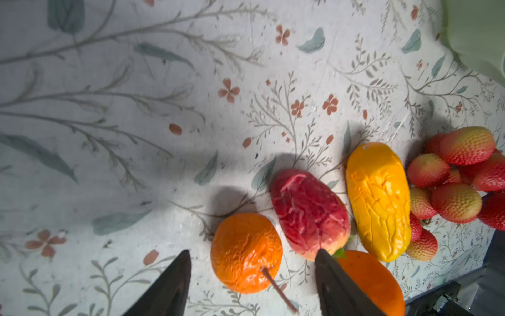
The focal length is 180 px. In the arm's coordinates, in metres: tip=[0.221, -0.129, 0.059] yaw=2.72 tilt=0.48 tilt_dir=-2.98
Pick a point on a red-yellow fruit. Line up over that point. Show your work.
Red-yellow fruit: pixel (456, 201)
Where the gripper would land: (237, 235)
Gap right in the image ≈ 0.227 m
Gap up in the image ≈ -0.009 m, ignoring height (the point only appears above the landing spot because of the viewpoint)
Image right, in the arm's axes = (cos(yaw), sin(yaw)) = (cos(2.72), sin(2.72)) = (-0.912, 0.409)
Image up, in the arm's axes = (-sin(yaw), cos(yaw)) = (-0.409, -0.912)
Move = gap right * image right + gap up * image up = 0.227 * (-0.912, 0.409) + (-0.009) * (-0.409, -0.912) = (-0.203, 0.101) m
Target = tip + move = (0.221, -0.129) + (-0.203, 0.101) = (0.018, -0.028) m
Length of the move = sqrt((-0.203)^2 + 0.101^2) = 0.227 m
Already lined up (within 0.02 m)? 0.227 >= 0.02, so no
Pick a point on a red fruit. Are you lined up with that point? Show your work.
Red fruit: pixel (428, 170)
Where the gripper would land: (237, 235)
Gap right in the image ≈ 0.230 m
Gap up in the image ≈ 0.014 m
Image right, in the arm's axes = (cos(yaw), sin(yaw)) = (cos(2.72), sin(2.72)) = (-0.912, 0.409)
Image up, in the arm's axes = (-sin(yaw), cos(yaw)) = (-0.409, -0.912)
Move = gap right * image right + gap up * image up = 0.230 * (-0.912, 0.409) + 0.014 * (-0.409, -0.912) = (-0.215, 0.081) m
Target = tip + move = (0.221, -0.129) + (-0.215, 0.081) = (0.006, -0.048) m
Length of the move = sqrt((-0.215)^2 + 0.081^2) = 0.230 m
Lined up (within 0.02 m)? 0.230 >= 0.02, so no
